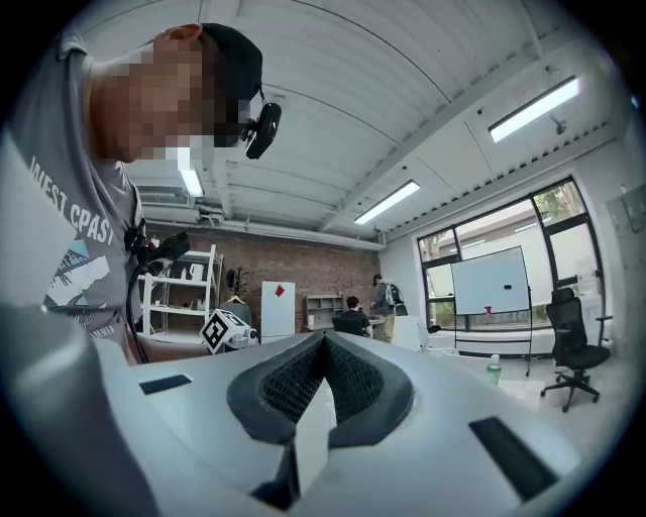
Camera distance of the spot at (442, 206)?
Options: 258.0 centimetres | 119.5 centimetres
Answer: 258.0 centimetres
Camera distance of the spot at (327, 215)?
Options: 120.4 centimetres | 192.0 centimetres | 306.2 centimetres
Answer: 306.2 centimetres
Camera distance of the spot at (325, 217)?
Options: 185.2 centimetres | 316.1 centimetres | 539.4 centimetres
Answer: 316.1 centimetres
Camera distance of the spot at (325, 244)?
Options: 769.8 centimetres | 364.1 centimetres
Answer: 364.1 centimetres
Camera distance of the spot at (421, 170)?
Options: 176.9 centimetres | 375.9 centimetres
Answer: 176.9 centimetres
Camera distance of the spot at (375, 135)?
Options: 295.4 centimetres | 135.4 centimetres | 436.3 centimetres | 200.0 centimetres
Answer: 135.4 centimetres
